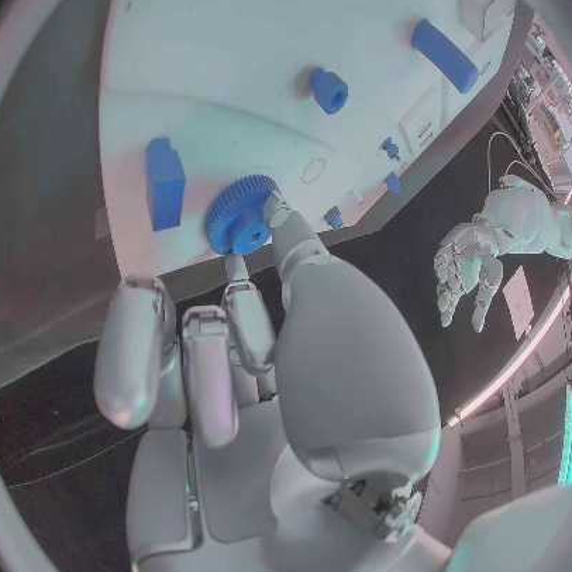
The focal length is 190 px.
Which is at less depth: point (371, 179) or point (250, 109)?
Point (250, 109).

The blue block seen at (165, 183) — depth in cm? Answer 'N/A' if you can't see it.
~5.6 cm.

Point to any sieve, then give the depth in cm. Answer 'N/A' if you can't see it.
N/A

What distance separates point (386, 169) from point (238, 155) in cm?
~24.2 cm.

